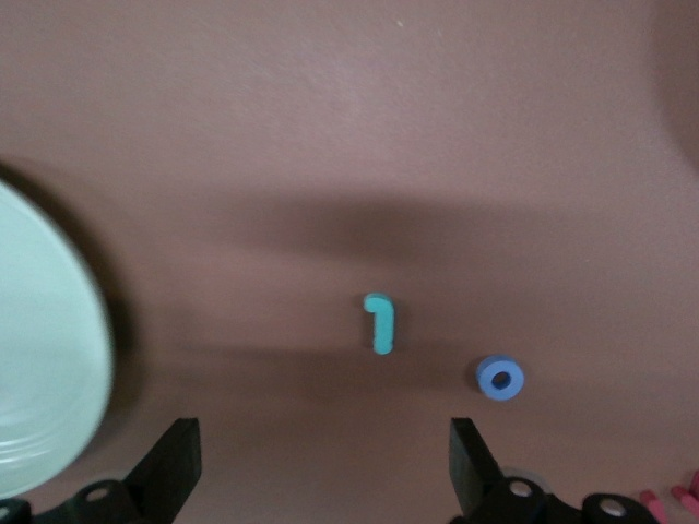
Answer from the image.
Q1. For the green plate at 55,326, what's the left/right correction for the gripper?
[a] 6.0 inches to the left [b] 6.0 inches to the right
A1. a

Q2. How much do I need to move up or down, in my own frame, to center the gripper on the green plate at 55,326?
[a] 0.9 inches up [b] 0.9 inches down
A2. a

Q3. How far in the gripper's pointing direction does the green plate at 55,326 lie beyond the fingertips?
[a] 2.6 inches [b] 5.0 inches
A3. a

